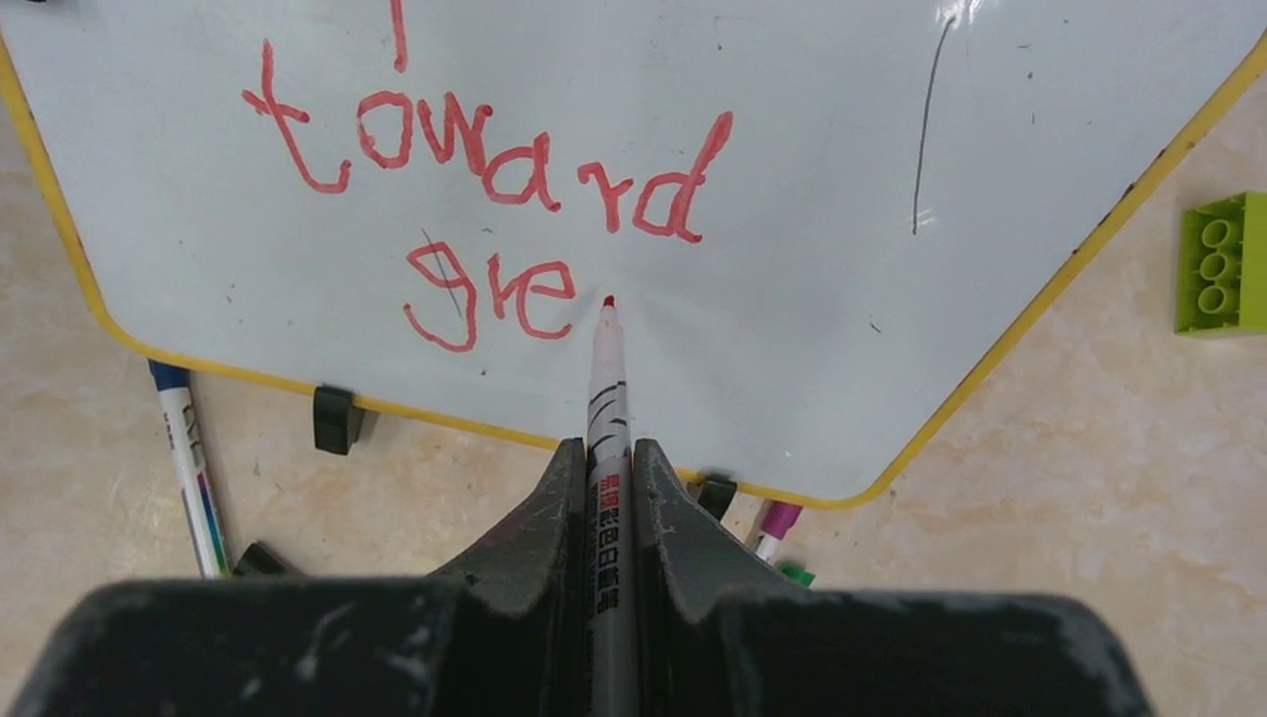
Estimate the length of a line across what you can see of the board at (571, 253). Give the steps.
Real size ≈ 31.4 cm
Edge pixels: (70, 253), (1092, 253)
Size in pixels = 1092 − 70 = 1022 px
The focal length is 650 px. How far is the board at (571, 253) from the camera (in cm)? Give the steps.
Distance from the camera = focal length × real size / size in pixels = 650 × 31.4 / 1022 = 20.0 cm
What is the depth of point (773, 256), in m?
0.191
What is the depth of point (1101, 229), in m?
0.178
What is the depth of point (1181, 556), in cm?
31.4
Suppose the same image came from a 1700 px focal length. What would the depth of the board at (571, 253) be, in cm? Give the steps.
Distance from the camera = focal length × real size / size in pixels = 1700 × 31.4 / 1022 = 52.2 cm
